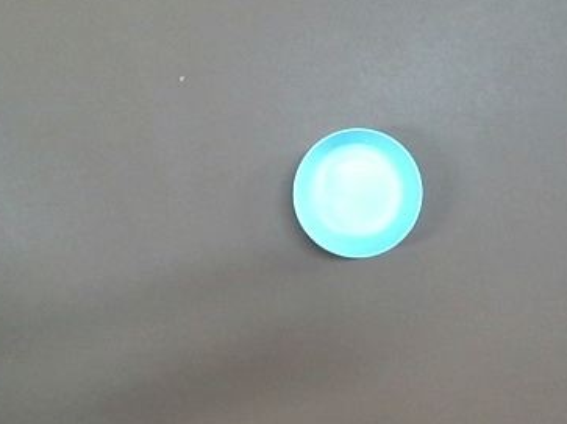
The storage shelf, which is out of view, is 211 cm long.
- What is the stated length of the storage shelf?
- 211 cm
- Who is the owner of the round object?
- The photo cannot show that
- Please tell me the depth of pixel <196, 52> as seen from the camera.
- About 60.9 cm.
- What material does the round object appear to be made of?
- It appears to be plastic
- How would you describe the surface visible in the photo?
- A plain, dark grey surface
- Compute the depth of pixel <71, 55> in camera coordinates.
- About 61.9 cm.
